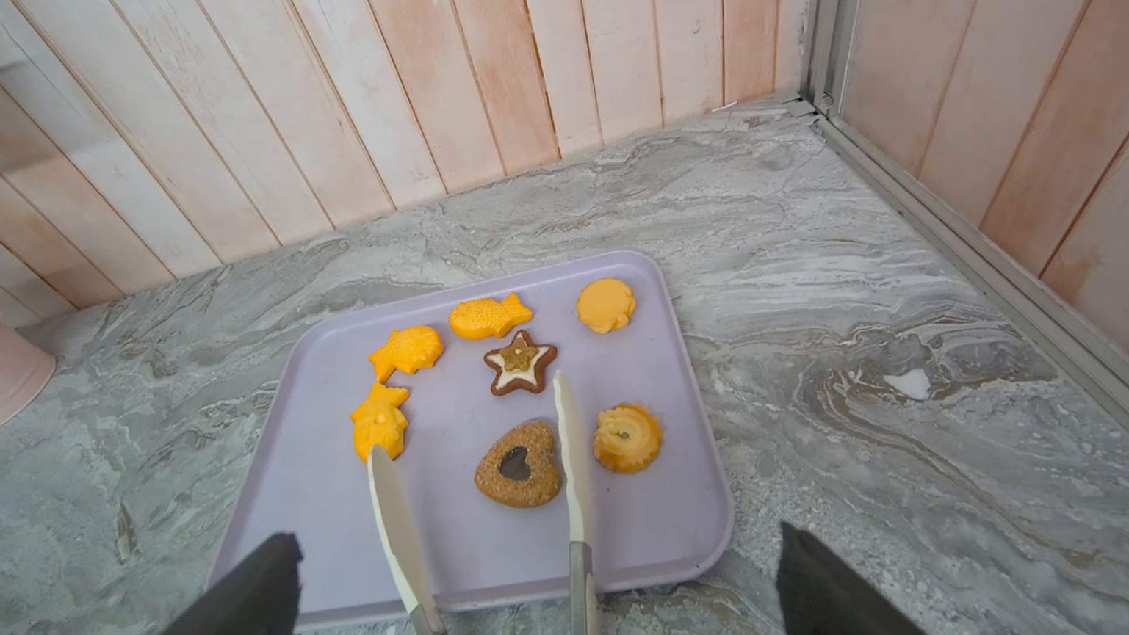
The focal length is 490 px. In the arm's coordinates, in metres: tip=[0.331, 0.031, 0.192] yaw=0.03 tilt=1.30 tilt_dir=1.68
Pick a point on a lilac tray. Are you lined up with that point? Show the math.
Lilac tray: at (676, 534)
Where the gripper would land if lowered straight down: below the picture
Offset right in the picture ≈ 0.016 m
Offset up in the picture ≈ 0.074 m
Picture right, in the arm's axes = (cos(yaw), sin(yaw)) = (cos(0.03), sin(0.03)) = (1.000, 0.030)
Picture up, in the arm's axes = (-sin(yaw), cos(yaw)) = (-0.030, 1.000)
Move = offset right · picture right + offset up · picture up = 0.016 · (1.000, 0.030) + 0.074 · (-0.030, 1.000) = (0.014, 0.074) m
New position = tip + move = (0.331, 0.031) + (0.014, 0.074) = (0.345, 0.105) m
Distance to move = √(0.014² + 0.074²) = 0.075 m
Lined up (within 0.02 m)? 0.075 ≥ 0.02, so no
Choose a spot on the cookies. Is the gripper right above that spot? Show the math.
Cookies: at (518, 472)
Where the gripper would land if lowered straight down: below the picture
Offset right in the picture ≈ -0.072 m
Offset up in the picture ≈ 0.115 m
Picture right, in the arm's axes = (cos(yaw), sin(yaw)) = (cos(0.03), sin(0.03)) = (1.000, 0.030)
Picture up, in the arm's axes = (-sin(yaw), cos(yaw)) = (-0.030, 1.000)
Move = offset right · picture right + offset up · picture up = -0.072 · (1.000, 0.030) + 0.115 · (-0.030, 1.000) = (-0.075, 0.113) m
New position = tip + move = (0.331, 0.031) + (-0.075, 0.113) = (0.256, 0.144) m
Distance to move = √((-0.075)² + 0.113²) = 0.136 m
Lined up (within 0.02 m)? 0.136 ≥ 0.02, so no
